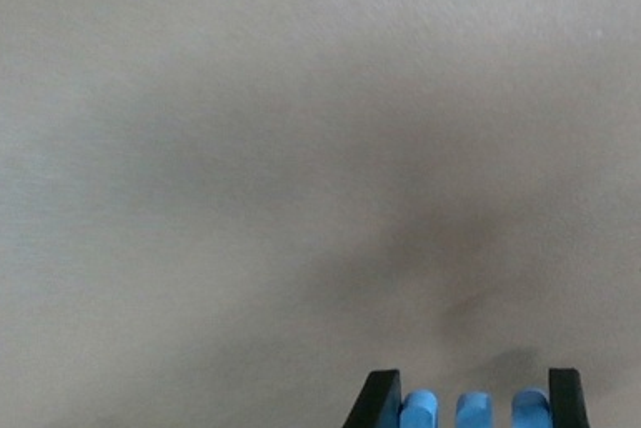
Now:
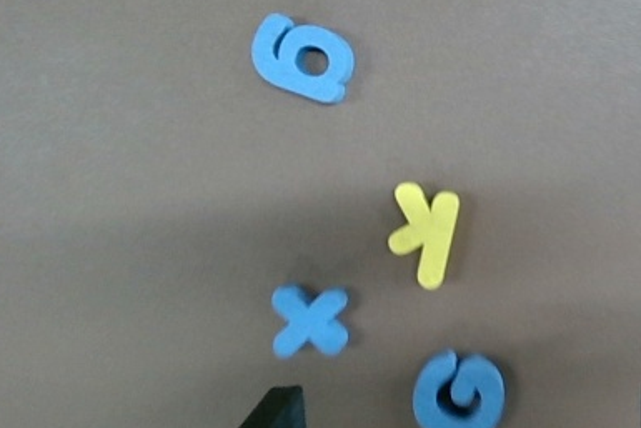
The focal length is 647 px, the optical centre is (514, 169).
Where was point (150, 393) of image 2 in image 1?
out of view
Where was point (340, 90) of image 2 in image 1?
out of view
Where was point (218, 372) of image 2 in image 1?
out of view
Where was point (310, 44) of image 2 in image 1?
out of view
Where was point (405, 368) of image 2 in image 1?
out of view
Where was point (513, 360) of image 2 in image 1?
out of view
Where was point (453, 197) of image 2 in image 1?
out of view
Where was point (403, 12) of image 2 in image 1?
out of view
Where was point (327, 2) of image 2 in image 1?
out of view
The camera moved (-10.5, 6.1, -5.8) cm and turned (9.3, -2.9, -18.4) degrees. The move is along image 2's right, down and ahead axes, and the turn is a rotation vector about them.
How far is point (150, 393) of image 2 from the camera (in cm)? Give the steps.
In image 1: out of view, so can't triangulate
Estimated depth ≈ 23.2 cm
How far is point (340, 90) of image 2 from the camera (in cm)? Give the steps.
In image 1: out of view, so can't triangulate
Estimated depth ≈ 21.7 cm
